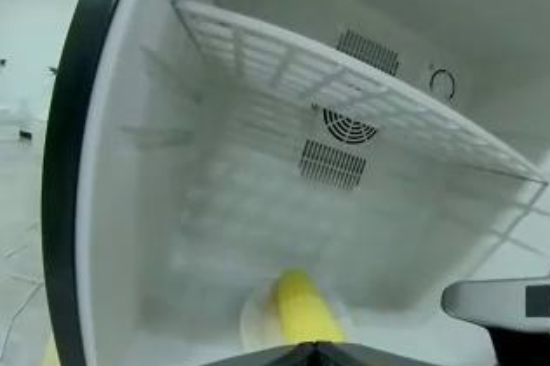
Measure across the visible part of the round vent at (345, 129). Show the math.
True span: about 6.5 cm
Edges: (324, 121), (370, 139)
Apparent span = sqrt((370 - 324)^2 + (139 - 121)^2) = 49 px
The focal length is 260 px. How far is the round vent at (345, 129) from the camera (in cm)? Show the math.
Distance = focal length * true span / apparent span = 260 * 6.5 / 49 = 34.5 cm
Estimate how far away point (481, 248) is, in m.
0.297
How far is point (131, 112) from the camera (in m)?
0.114
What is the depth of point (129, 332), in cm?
17.2
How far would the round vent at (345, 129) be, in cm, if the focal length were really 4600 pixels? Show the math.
Distance = focal length * true span / apparent span = 4600 * 6.5 / 49 = 610.2 cm
